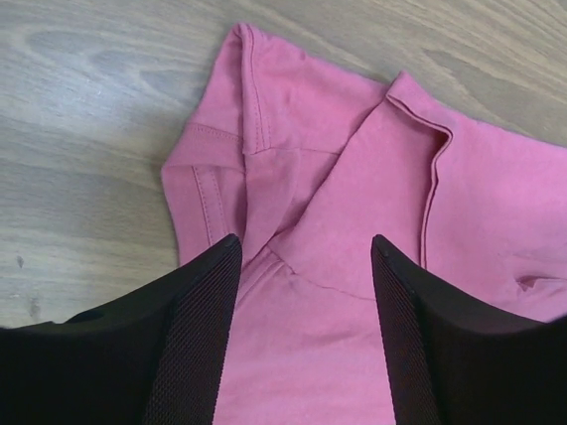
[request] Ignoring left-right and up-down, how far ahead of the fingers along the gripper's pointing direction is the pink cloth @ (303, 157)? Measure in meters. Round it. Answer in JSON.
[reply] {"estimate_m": 0.09}
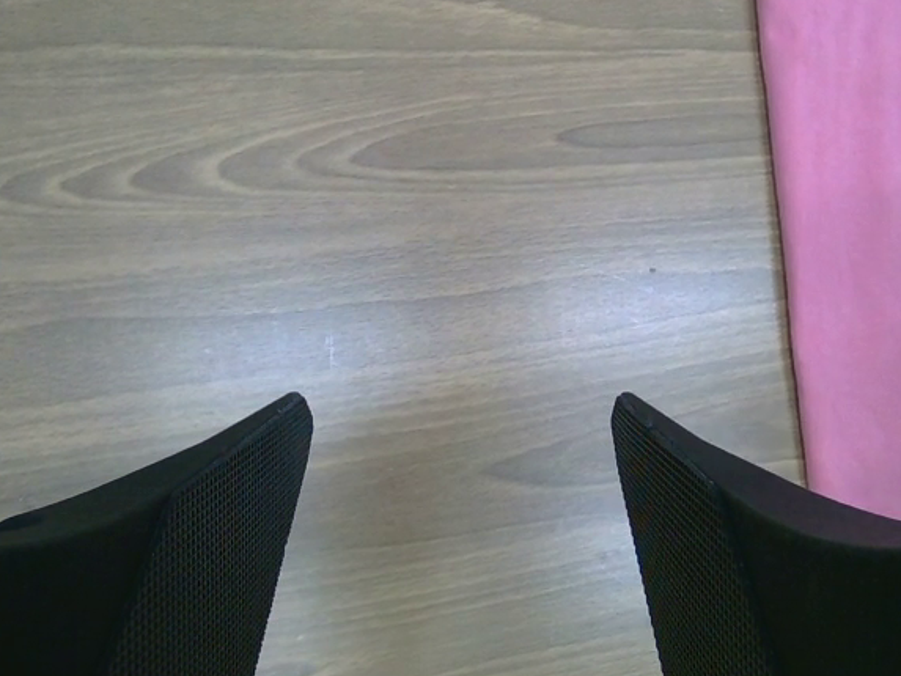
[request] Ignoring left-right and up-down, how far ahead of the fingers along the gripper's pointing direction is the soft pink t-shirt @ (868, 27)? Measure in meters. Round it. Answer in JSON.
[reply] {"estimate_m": 0.24}
